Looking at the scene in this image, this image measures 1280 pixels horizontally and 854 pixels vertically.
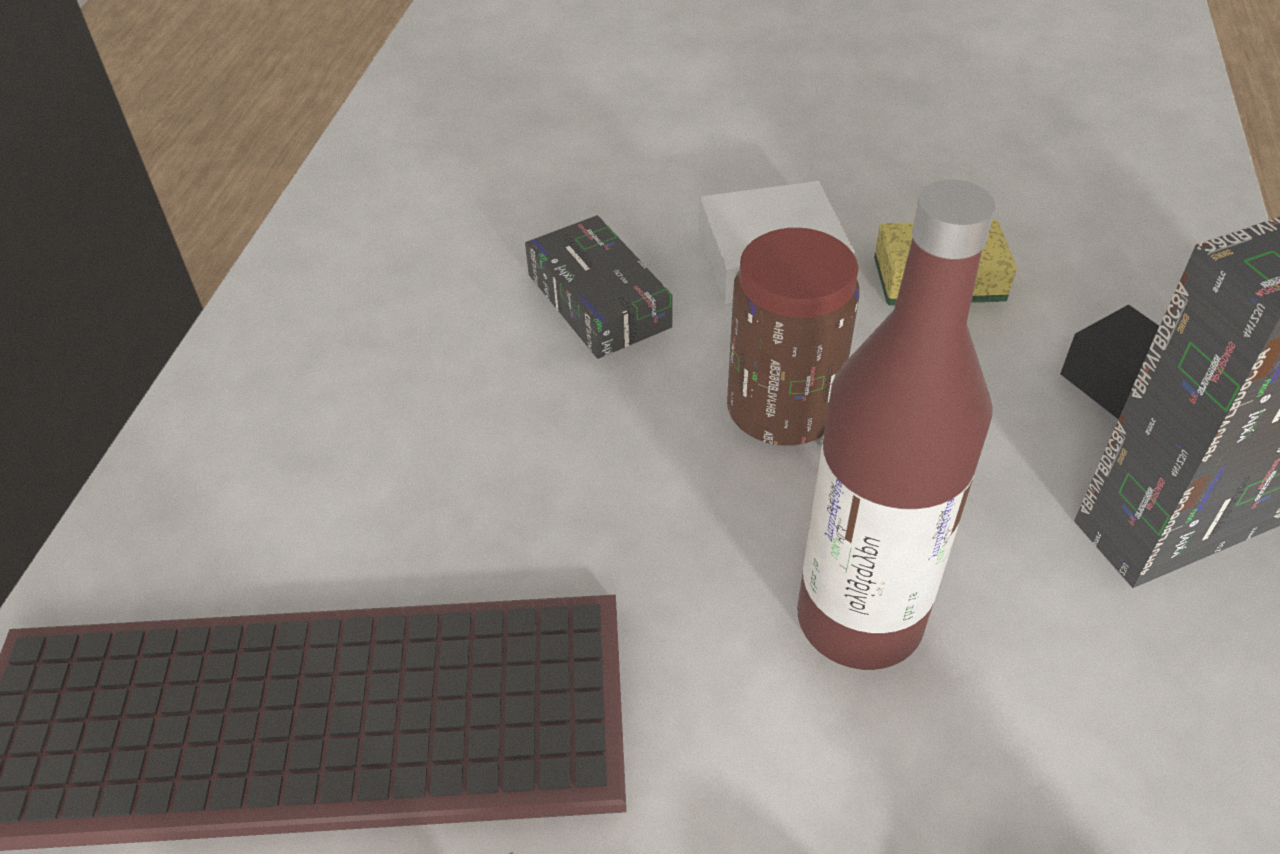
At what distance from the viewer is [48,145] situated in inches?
58.76

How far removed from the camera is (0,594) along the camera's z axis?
151.6cm

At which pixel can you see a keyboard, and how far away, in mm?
[310,722], 613 mm

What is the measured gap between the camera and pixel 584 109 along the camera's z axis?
1046 mm

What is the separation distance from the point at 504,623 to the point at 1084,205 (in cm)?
60.7

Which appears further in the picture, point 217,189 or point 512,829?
point 217,189

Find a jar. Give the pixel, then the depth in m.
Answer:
[790, 333], 0.680 m

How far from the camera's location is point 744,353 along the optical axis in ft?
2.344

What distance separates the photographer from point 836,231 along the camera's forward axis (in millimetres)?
860

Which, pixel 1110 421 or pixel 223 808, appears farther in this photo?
pixel 1110 421

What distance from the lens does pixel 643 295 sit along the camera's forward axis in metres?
0.817

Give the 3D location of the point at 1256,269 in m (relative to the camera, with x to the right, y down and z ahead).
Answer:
(0.294, -0.075, 0.535)

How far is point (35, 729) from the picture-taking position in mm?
613

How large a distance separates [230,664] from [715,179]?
0.565 meters

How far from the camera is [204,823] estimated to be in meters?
0.579

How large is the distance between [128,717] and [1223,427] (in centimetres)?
60.4

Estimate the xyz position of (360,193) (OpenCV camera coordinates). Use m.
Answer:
(-0.240, -0.200, 0.964)

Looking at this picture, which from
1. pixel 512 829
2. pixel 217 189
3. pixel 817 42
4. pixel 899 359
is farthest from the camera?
pixel 217 189

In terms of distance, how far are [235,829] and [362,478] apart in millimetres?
244
